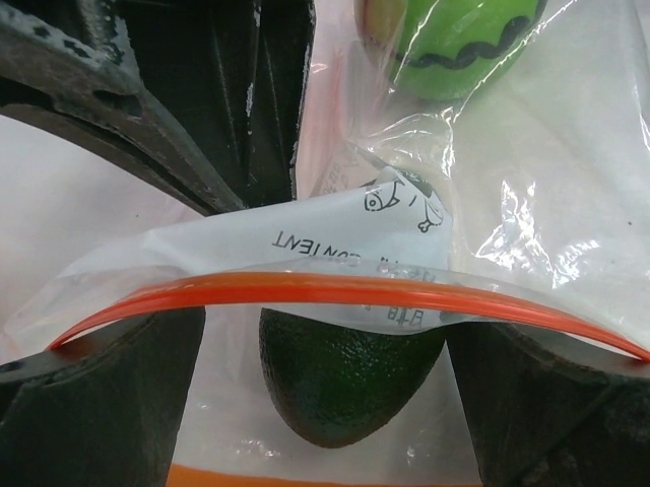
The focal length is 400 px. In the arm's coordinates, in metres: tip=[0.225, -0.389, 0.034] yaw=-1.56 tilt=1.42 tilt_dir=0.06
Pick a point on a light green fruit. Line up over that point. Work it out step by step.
Light green fruit: at (439, 48)
Where the gripper would land: (322, 293)
Gap right in the image ~ 0.058 m
Gap up in the image ~ 0.098 m
Image right, in the arm's axes = (cos(yaw), sin(yaw)) = (cos(-1.56), sin(-1.56)) = (0.011, -1.000)
Image up, in the arm's axes = (-sin(yaw), cos(yaw)) = (1.000, 0.011)
Move = gap right * image right + gap up * image up = 0.058 * (0.011, -1.000) + 0.098 * (1.000, 0.011) = (0.099, -0.057) m
New position = tip + move = (0.225, -0.389) + (0.099, -0.057) = (0.324, -0.446) m
Distance to move = sqrt(0.099**2 + (-0.057)**2) = 0.114 m
Lined up before moving (within 0.02 m)? 0.114 >= 0.02, so no
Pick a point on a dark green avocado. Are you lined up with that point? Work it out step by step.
Dark green avocado: at (339, 380)
Where the gripper would land: (322, 293)
Gap right in the image ~ 0.013 m
Gap up in the image ~ -0.038 m
Image right, in the arm's axes = (cos(yaw), sin(yaw)) = (cos(-1.56), sin(-1.56)) = (0.011, -1.000)
Image up, in the arm's axes = (-sin(yaw), cos(yaw)) = (1.000, 0.011)
Move = gap right * image right + gap up * image up = 0.013 * (0.011, -1.000) + (-0.038) * (1.000, 0.011) = (-0.038, -0.013) m
New position = tip + move = (0.225, -0.389) + (-0.038, -0.013) = (0.187, -0.402) m
Distance to move = sqrt((-0.038)**2 + (-0.013)**2) = 0.040 m
Lined up (within 0.02 m)? 0.040 >= 0.02, so no
